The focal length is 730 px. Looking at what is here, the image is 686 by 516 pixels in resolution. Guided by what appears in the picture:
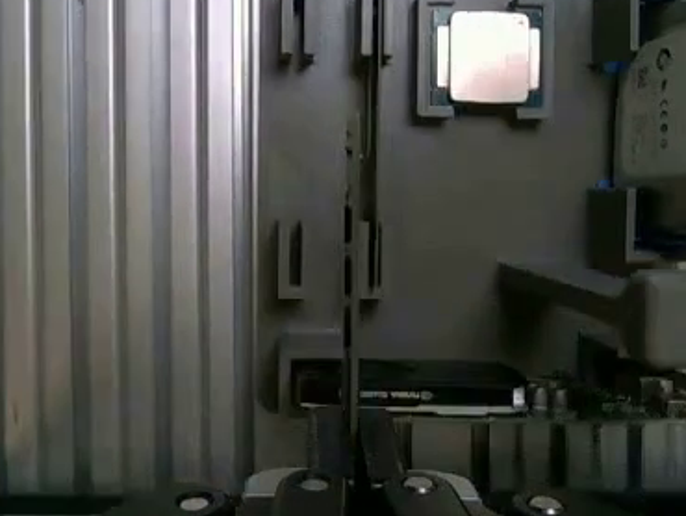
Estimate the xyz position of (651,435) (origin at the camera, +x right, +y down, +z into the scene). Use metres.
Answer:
(0.157, 0.090, 0.389)

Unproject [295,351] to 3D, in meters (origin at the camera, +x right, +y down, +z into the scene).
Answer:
(-0.021, 0.041, 0.321)

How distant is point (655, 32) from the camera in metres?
0.324

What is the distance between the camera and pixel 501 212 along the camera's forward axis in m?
0.361

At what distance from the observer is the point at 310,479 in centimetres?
11.6

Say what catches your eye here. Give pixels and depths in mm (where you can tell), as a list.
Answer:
- grey plastic parts holder (475, 229): 360 mm
- thin green ram stick (349, 229)

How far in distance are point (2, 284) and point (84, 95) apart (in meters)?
0.100

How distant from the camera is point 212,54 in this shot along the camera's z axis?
34.7 centimetres

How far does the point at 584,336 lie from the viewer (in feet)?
1.197

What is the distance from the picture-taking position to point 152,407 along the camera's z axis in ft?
1.160

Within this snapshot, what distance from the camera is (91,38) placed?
1.115 ft

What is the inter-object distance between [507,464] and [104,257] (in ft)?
0.741

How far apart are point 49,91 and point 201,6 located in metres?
0.085

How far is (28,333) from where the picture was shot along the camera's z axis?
0.344 m

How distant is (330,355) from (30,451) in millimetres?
157

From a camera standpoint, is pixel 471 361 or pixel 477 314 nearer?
pixel 471 361

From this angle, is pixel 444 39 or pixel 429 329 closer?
pixel 444 39
